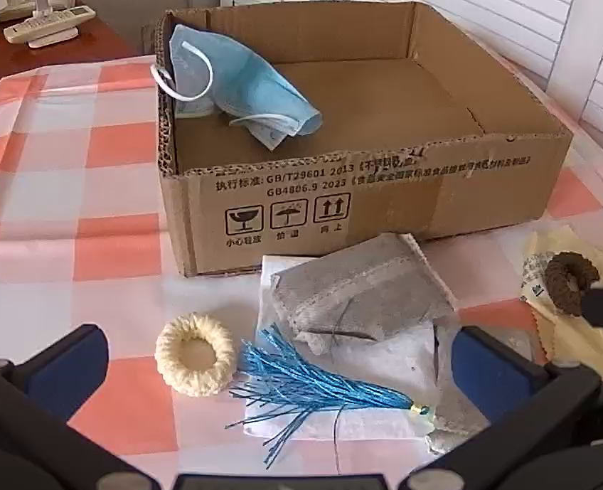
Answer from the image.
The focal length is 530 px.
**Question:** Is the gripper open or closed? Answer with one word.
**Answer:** Open

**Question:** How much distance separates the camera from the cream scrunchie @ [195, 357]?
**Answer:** 269 millimetres

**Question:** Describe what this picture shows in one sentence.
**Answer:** A gripper is over a table with a checked cloth, where a cardboard box holding a blue face mask sits behind a cream ring-shaped hair tie, a blue tassel, grey fabric-like packets and a dark brown ring on a yellowish wrapper.

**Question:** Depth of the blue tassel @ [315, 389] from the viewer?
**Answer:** 256 millimetres

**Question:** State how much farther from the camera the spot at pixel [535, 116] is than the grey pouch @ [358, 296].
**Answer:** 58 millimetres

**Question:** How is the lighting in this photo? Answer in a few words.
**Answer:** Bright and fairly even

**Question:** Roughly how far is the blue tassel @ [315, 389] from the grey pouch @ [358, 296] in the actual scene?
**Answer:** 56 millimetres

